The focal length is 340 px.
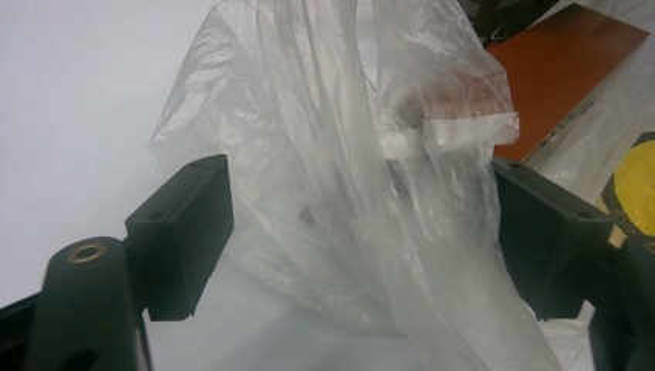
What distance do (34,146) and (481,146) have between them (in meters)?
0.203

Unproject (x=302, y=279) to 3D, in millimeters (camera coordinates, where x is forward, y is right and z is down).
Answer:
(131, -10, 36)

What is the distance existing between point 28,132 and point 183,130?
0.091m

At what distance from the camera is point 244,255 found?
5.30 inches

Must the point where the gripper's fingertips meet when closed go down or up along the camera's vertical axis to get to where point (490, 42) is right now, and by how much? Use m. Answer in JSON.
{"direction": "up", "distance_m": 0.078}

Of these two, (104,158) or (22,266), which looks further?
(104,158)

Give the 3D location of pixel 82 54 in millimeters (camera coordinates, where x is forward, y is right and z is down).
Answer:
(217, -160, -86)

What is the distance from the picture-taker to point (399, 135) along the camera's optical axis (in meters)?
0.092

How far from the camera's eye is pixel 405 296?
8.8cm

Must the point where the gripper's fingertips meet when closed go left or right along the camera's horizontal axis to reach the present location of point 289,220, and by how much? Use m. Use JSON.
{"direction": "left", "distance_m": 0.021}

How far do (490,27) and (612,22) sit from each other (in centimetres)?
8.4

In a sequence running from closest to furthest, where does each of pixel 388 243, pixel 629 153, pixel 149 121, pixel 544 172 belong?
pixel 388 243 < pixel 544 172 < pixel 629 153 < pixel 149 121

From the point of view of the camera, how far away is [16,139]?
16.7 centimetres

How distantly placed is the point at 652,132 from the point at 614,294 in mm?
159

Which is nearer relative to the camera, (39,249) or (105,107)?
(39,249)

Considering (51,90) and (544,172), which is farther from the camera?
(51,90)

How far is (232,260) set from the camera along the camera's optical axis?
13.7 cm

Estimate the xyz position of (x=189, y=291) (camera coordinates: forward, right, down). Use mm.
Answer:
(79, -33, 25)

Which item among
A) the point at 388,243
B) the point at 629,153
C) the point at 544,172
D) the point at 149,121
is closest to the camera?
the point at 388,243

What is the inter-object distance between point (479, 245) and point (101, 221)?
0.149 m

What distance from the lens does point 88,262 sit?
0.222 feet

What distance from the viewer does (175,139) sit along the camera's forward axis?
0.151 m

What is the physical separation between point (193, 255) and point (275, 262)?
55 millimetres

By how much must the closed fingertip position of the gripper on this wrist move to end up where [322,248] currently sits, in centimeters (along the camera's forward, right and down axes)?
(2.4, -0.7, 2.9)

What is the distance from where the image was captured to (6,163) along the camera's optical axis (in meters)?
0.158

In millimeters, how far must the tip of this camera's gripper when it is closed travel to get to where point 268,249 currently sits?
51

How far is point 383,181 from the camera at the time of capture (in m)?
0.090
